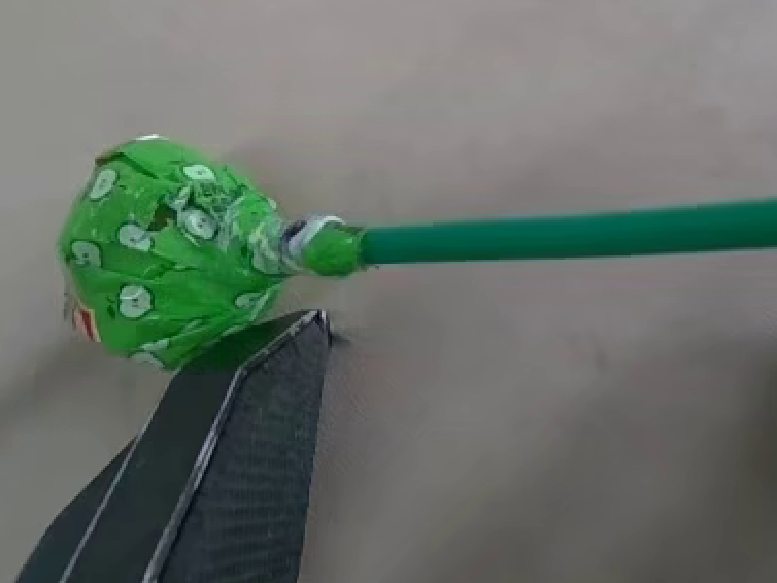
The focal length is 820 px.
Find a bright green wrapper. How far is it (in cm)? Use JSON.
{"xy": [172, 239], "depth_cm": 9.7}
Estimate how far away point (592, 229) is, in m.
0.085
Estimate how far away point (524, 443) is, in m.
0.099
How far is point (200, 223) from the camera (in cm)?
9.8
